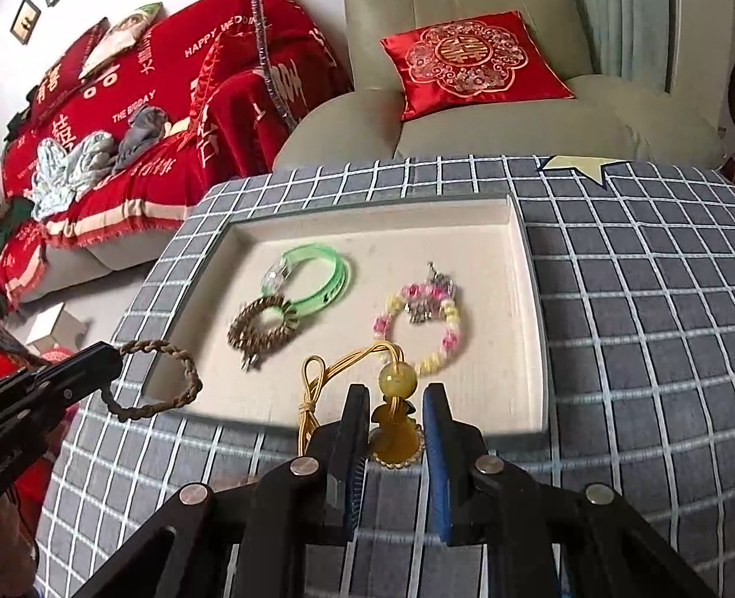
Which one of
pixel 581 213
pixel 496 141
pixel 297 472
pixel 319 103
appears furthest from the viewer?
pixel 319 103

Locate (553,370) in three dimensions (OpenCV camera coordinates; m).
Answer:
(0.123, 0.048, 0.219)

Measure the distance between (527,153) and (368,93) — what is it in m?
0.50

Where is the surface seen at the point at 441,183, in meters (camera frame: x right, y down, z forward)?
(0.081, -0.128, 0.386)

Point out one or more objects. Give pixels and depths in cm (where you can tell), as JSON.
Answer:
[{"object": "grey checked cloth", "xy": [671, 345], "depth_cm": 19.8}, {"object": "yellow cord", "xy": [398, 422]}, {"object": "green bangle", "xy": [317, 276]}, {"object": "red cushion", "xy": [475, 56], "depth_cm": 72.2}, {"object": "red-covered sofa", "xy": [135, 95], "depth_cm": 125.7}, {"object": "braided bracelet", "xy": [174, 381]}]

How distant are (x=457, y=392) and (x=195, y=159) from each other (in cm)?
100.7

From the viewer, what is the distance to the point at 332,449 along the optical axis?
8.4cm

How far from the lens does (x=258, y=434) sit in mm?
243

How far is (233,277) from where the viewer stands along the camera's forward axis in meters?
0.36

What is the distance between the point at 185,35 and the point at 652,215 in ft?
5.63

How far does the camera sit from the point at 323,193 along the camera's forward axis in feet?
1.42

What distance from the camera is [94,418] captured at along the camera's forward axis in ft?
0.95

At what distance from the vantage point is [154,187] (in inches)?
38.48

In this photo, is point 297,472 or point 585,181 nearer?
point 297,472

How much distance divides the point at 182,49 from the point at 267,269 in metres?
1.49

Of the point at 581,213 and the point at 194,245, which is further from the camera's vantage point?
the point at 194,245

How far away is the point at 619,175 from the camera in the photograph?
331 mm

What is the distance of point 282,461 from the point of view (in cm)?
22.5
